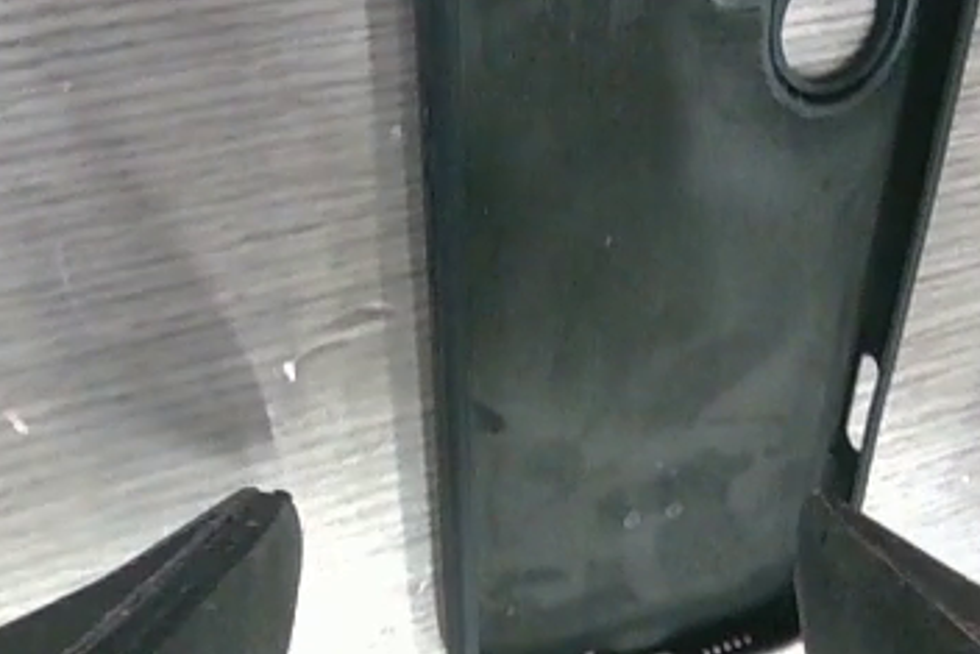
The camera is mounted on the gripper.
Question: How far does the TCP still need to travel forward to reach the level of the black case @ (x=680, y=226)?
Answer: About 38 millimeters

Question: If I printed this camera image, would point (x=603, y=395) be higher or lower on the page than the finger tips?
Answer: Higher

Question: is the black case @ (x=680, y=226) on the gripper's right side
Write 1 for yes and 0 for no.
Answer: 1

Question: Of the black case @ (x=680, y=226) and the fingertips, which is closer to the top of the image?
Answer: The black case @ (x=680, y=226)

